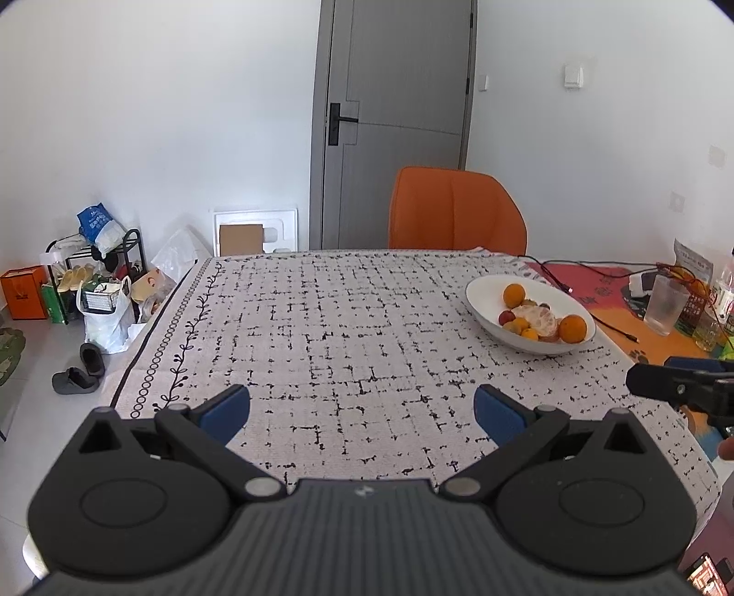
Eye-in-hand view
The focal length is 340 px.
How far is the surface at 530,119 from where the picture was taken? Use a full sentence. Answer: The camera is separated from the surface at 530,119 by 1.212 m.
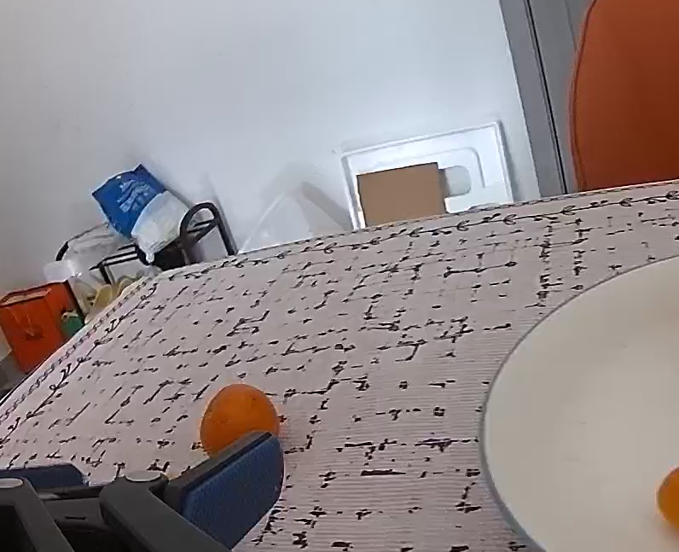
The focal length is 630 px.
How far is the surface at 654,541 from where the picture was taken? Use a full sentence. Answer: The camera is separated from the surface at 654,541 by 0.176 m.
